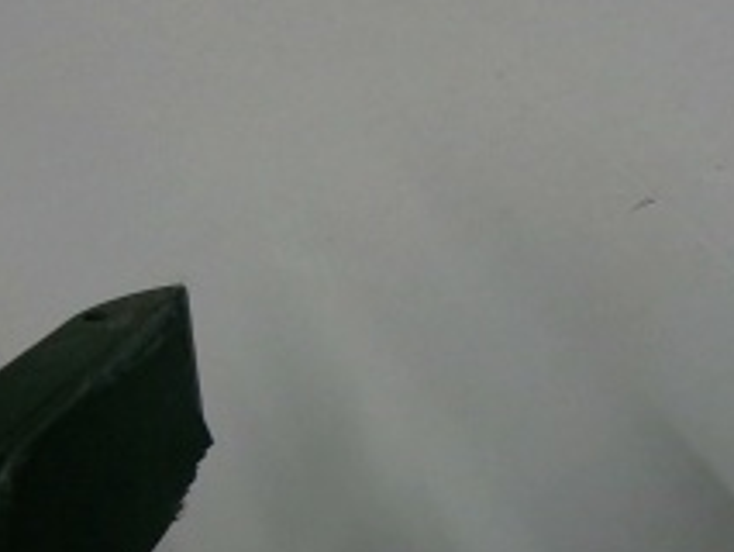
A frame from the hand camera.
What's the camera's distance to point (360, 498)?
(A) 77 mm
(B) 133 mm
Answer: B
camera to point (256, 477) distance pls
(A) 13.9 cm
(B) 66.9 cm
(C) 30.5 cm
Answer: A
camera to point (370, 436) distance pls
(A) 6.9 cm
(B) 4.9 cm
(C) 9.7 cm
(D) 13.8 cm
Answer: D
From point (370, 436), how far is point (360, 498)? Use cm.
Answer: 1.1 cm
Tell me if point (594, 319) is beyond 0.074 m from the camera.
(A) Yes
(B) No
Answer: A
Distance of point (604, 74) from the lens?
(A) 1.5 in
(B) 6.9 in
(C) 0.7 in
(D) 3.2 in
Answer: B
